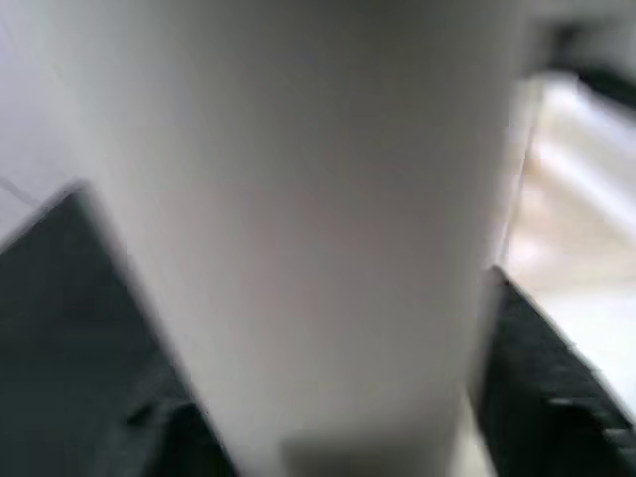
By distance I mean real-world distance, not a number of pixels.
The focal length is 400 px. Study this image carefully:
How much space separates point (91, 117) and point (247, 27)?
2.4 cm

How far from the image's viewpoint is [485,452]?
7.2 centimetres

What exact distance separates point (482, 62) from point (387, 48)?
1.0 centimetres

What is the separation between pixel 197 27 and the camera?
0.04 metres

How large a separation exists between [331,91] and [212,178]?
0.057 feet

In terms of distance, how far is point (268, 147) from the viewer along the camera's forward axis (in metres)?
0.05

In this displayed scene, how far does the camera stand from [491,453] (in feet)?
0.23

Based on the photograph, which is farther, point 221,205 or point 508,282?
point 508,282

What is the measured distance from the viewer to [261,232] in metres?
0.05

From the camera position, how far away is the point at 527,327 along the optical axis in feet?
0.23

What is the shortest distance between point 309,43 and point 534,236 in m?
0.32

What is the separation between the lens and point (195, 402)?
6.1 centimetres

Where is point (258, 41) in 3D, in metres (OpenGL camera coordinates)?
(-0.007, 0.021, -0.044)

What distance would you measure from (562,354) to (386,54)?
2.16 inches

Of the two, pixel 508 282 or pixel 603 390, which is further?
pixel 508 282

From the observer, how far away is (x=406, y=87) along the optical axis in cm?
4.3

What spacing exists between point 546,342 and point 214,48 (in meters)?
0.07

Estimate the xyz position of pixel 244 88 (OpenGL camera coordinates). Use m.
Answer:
(-0.008, 0.016, -0.045)

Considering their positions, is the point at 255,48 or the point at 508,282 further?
the point at 508,282

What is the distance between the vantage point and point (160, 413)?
0.199ft

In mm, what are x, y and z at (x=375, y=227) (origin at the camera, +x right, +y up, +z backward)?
(7, 1, -48)
